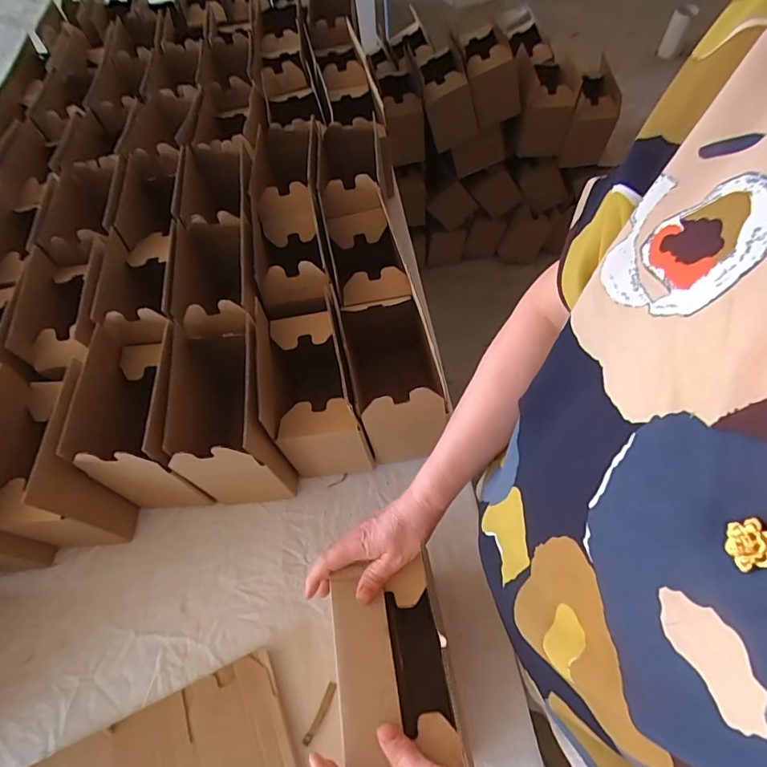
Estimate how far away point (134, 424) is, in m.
0.573
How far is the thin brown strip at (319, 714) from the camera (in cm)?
52.0
